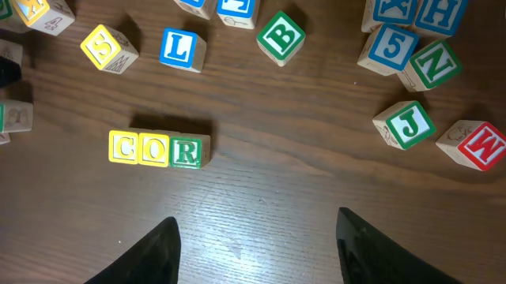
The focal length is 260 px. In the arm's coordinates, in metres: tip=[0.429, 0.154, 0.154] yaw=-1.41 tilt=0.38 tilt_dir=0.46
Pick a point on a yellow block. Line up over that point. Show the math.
Yellow block: pixel (100, 47)
Going straight down, the gripper lands at: (270, 165)
Offset right in the image ≈ -0.151 m
Offset up in the image ≈ 0.110 m
Image right, in the arm's axes = (cos(yaw), sin(yaw)) = (cos(-1.41), sin(-1.41)) = (0.160, -0.987)
Image up, in the arm's axes = (-sin(yaw), cos(yaw)) = (0.987, 0.160)
Move = offset right × image right + offset up × image up = -0.151 × (0.160, -0.987) + 0.110 × (0.987, 0.160) = (0.084, 0.167) m
New position = tip + move = (0.429, 0.154) + (0.084, 0.167) = (0.513, 0.321) m
Length of the move = √(0.084² + 0.167²) = 0.187 m
Lined up before moving (within 0.02 m)? 0.187 ≥ 0.02, so no
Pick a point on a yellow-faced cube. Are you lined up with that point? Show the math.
Yellow-faced cube: pixel (153, 150)
Going straight down, the gripper lands at: (270, 165)
Offset right in the image ≈ -0.105 m
Offset up in the image ≈ 0.017 m
Image right, in the arm's axes = (cos(yaw), sin(yaw)) = (cos(-1.41), sin(-1.41)) = (0.160, -0.987)
Image up, in the arm's axes = (-sin(yaw), cos(yaw)) = (0.987, 0.160)
Move = offset right × image right + offset up × image up = -0.105 × (0.160, -0.987) + 0.017 × (0.987, 0.160) = (0.000, 0.106) m
New position = tip + move = (0.429, 0.154) + (0.000, 0.106) = (0.429, 0.260) m
Length of the move = √(0.000² + 0.106²) = 0.106 m
Lined up (within 0.02 m)? 0.106 ≥ 0.02, so no
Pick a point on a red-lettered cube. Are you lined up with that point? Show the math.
Red-lettered cube: pixel (473, 141)
Going straight down, the gripper lands at: (270, 165)
Offset right in the image ≈ 0.161 m
Offset up in the image ≈ 0.029 m
Image right, in the arm's axes = (cos(yaw), sin(yaw)) = (cos(-1.41), sin(-1.41)) = (0.160, -0.987)
Image up, in the arm's axes = (-sin(yaw), cos(yaw)) = (0.987, 0.160)
Move = offset right × image right + offset up × image up = 0.161 × (0.160, -0.987) + 0.029 × (0.987, 0.160) = (0.054, -0.154) m
New position = tip + move = (0.429, 0.154) + (0.054, -0.154) = (0.483, 0.000) m
Length of the move = √(0.054² + (-0.154)²) = 0.163 m
Lined up (within 0.02 m)? 0.163 ≥ 0.02, so no
